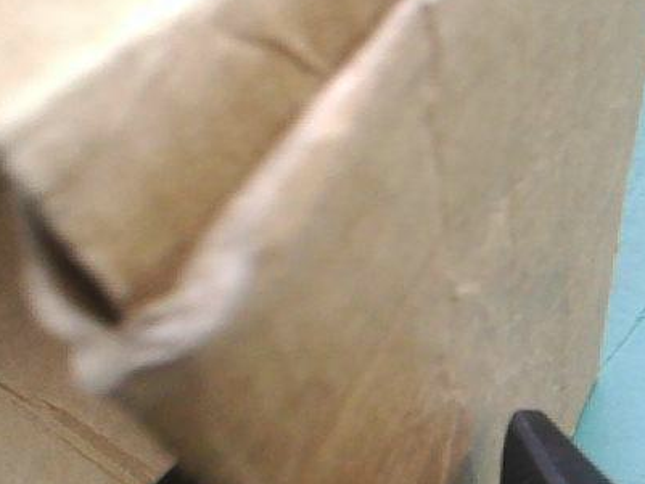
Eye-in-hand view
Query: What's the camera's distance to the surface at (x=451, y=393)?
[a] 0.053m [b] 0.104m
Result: [b]
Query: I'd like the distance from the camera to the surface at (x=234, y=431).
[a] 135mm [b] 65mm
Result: [b]
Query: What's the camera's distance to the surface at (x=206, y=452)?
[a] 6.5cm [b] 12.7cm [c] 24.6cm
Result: [a]
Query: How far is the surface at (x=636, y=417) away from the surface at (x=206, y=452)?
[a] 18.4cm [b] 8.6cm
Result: [a]
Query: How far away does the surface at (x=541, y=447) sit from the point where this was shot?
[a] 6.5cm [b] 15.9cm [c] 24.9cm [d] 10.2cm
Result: [d]
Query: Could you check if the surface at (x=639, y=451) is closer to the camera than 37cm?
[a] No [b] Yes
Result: [b]
